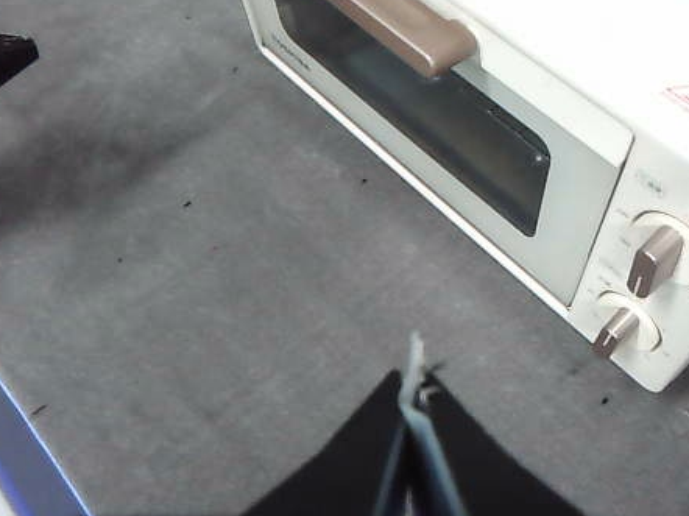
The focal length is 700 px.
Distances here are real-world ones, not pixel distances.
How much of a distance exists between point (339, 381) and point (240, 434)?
0.208 ft

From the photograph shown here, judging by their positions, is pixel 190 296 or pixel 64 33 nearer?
pixel 190 296

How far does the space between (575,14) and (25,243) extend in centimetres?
38.7

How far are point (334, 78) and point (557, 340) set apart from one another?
214 mm

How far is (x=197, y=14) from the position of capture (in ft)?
1.92

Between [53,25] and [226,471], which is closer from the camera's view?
[226,471]

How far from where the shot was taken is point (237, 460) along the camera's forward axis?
410 millimetres

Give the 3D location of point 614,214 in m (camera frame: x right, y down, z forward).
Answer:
(0.115, -0.019, 0.289)

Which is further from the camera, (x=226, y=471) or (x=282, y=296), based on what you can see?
(x=282, y=296)

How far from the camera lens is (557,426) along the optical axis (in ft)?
1.30

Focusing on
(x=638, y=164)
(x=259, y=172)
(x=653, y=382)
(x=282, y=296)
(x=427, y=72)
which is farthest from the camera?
(x=259, y=172)

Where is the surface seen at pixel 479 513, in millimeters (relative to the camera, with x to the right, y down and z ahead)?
(15, 29, 80)

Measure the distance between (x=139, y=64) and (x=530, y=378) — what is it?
1.249ft

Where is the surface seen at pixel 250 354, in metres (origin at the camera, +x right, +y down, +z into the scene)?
(-0.057, 0.059, 0.439)

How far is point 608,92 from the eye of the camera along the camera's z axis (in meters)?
0.25

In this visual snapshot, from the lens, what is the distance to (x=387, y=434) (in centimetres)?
10.2

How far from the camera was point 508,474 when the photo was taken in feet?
0.29

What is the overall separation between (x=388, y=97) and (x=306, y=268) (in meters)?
0.13

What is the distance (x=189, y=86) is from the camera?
54.9cm

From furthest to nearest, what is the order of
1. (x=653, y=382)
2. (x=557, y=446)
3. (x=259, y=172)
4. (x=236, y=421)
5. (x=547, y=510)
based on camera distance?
(x=259, y=172)
(x=236, y=421)
(x=557, y=446)
(x=653, y=382)
(x=547, y=510)

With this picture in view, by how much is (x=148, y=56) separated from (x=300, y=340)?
274 mm

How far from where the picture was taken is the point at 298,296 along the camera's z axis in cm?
45.5

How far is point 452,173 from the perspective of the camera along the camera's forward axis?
0.40 m
